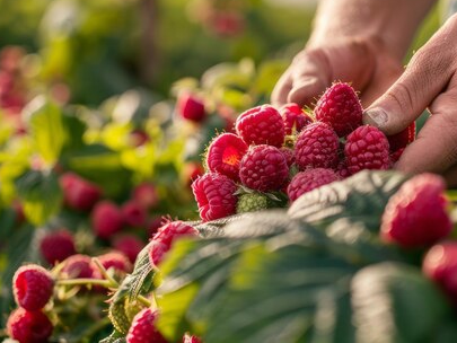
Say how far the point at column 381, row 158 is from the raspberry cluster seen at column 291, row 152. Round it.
0.04 metres

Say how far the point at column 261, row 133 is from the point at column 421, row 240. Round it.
0.12 metres

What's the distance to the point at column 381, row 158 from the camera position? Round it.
0.43 metres

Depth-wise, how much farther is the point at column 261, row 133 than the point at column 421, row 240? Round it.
0.10 metres

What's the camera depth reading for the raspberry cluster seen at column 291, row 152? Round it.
0.45 metres

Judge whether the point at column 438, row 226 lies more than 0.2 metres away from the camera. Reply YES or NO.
YES

